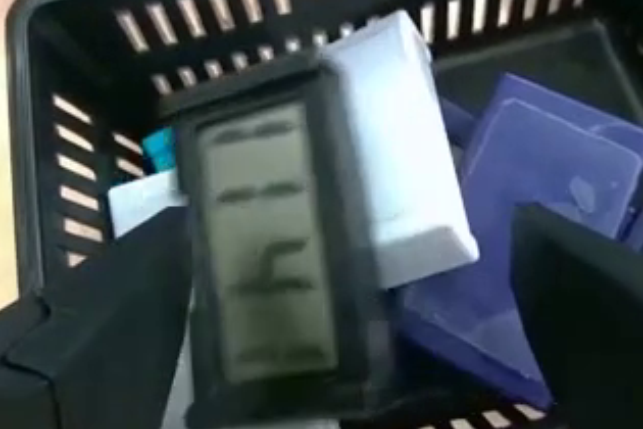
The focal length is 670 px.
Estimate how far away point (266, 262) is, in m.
0.12
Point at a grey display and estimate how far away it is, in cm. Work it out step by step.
Location: (262, 217)
Endpoints: (248, 115), (283, 376)
Span in pixels = √((283 - 248)² + (376 - 115)²) = 263 px
True span ≈ 4.8 cm
Distance = focal length × true span / span in pixels = 670 × 4.8 / 263 = 12.2 cm
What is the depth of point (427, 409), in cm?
14.5
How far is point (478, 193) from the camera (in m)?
0.13
